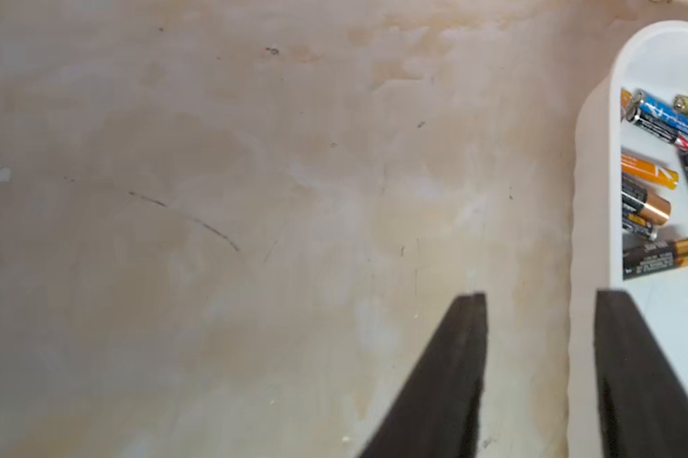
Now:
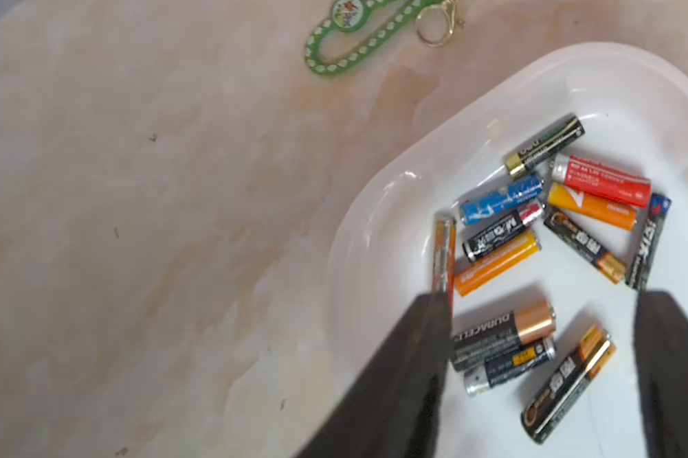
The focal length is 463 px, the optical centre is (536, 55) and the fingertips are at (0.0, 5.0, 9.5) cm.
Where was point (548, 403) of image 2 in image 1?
[637, 258]
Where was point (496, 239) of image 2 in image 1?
[651, 134]
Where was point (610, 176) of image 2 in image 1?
out of view
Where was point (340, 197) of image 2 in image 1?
[541, 26]
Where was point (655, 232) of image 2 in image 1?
out of view
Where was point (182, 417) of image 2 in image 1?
[338, 67]
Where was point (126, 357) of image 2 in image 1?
out of view
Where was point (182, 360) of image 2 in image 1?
[362, 31]
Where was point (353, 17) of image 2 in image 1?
out of view
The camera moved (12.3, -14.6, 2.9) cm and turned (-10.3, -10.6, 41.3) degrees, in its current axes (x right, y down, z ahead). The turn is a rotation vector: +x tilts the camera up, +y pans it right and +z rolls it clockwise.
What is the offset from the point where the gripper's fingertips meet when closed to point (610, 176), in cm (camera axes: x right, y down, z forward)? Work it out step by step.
In image 1: out of view, so can't triangulate
Depth: about 22.4 cm
Right of the camera: about 3.6 cm
Down from the camera: about 5.5 cm
From the fingertips = (right, down, depth) - fingertips = (3.6, 5.5, 22.4) - (0.0, 5.0, 9.5) = (3.6, 0.5, 12.9) cm
Would closing now pinch that exact spot? no
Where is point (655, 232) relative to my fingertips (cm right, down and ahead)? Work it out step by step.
In image 1: out of view, so can't triangulate
Depth: about 22.2 cm
Right of the camera: about 5.7 cm
Down from the camera: about 8.0 cm
From the fingertips = (right, down, depth) - fingertips = (5.7, 8.0, 22.2) - (0.0, 5.0, 9.5) = (5.7, 3.0, 12.7) cm
Would closing now pinch that exact spot? no
